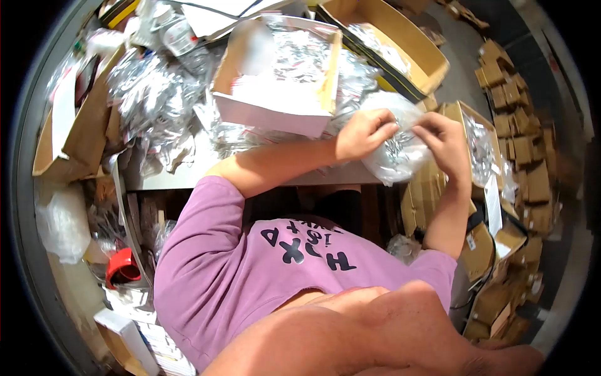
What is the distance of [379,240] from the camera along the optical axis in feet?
2.553

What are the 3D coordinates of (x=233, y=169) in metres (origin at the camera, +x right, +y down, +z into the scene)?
(-0.114, -0.026, 0.291)

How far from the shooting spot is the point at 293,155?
31.1cm

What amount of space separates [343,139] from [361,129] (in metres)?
0.032

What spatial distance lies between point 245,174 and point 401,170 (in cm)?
27.7

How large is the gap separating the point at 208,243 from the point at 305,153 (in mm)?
200

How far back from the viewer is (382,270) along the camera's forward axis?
0.258 m

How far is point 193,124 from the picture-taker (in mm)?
363

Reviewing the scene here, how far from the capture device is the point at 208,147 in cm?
37.7

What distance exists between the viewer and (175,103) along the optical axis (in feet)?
1.030

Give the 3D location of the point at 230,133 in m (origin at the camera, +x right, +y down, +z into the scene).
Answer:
(-0.146, -0.103, 0.349)

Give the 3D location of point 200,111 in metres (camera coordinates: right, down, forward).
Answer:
(-0.221, -0.158, 0.340)

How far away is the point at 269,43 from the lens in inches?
10.51

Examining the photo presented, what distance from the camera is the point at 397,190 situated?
2.105 feet

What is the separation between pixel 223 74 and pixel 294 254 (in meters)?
0.278

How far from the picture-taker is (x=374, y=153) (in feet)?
1.109
